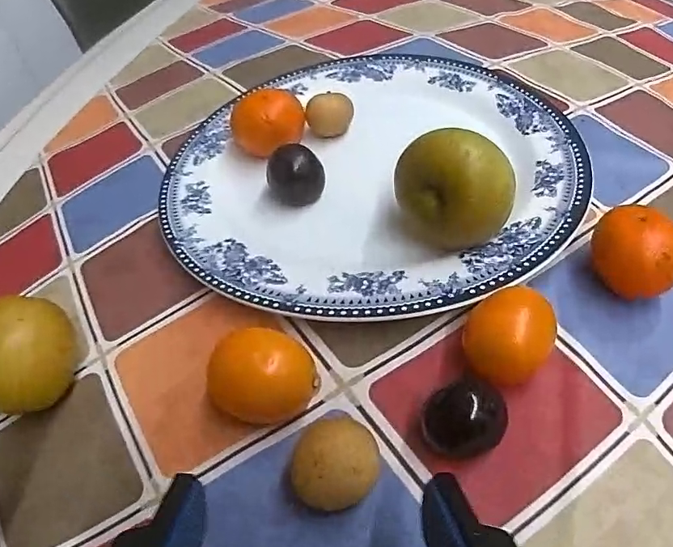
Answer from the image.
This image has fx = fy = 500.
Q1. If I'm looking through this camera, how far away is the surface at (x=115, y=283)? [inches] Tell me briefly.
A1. The estimated depth of the surface at (x=115, y=283) from the camera is 9.0 inches.

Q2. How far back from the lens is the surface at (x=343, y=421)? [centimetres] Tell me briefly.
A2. From the viewpoint of this photo, the surface at (x=343, y=421) is 14.2 centimetres away.

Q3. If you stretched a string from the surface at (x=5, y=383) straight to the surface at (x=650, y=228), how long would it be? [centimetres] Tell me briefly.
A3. distance from the surface at (x=5, y=383) to the surface at (x=650, y=228) is roughly 25.4 centimetres

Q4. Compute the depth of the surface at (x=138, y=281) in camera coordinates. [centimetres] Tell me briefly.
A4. The camera sees the surface at (x=138, y=281) at a depth of 22.8 centimetres.

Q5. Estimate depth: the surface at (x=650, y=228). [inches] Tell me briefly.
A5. Seen from the camera, the surface at (x=650, y=228) lies at a depth of 6.4 inches.

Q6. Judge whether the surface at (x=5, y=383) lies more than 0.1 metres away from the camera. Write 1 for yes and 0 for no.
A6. 1

